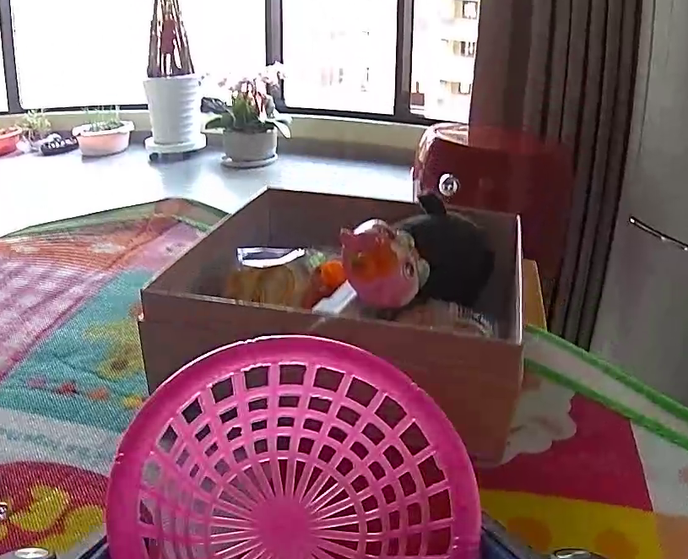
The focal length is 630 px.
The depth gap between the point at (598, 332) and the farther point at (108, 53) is 7.7 feet.
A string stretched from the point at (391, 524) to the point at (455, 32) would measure 10.3 feet.
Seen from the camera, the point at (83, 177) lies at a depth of 9.4 feet.
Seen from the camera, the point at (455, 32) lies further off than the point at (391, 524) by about 9.2 feet.
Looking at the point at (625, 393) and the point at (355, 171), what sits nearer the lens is the point at (625, 393).
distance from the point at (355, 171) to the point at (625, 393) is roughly 8.4 feet
